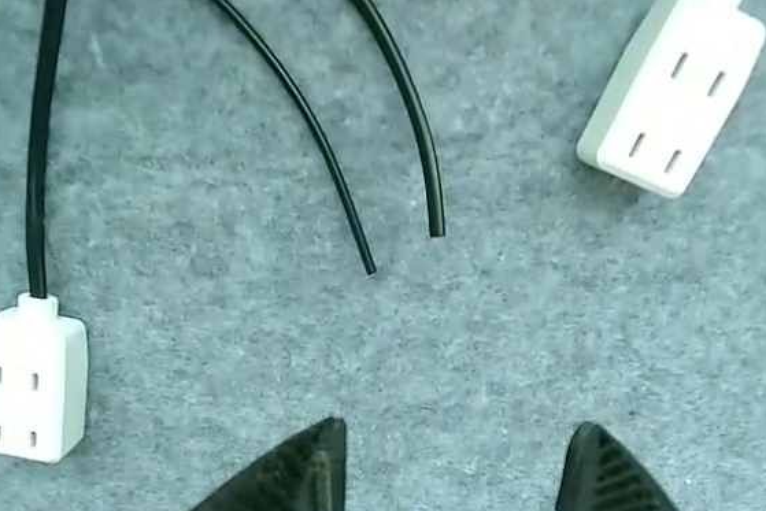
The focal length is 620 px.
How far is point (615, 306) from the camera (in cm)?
21.1
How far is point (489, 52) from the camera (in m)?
0.182
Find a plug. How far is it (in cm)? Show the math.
Position in the image: (680, 78)
Endpoints: (621, 59), (729, 113)
Size in pixels = √((729 - 621)² + (113 - 59)²) = 121 px
True size ≈ 3.3 cm
Depth = focal length × true size / size in pixels = 620 × 3.3 / 121 = 16.9 cm
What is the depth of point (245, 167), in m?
0.195
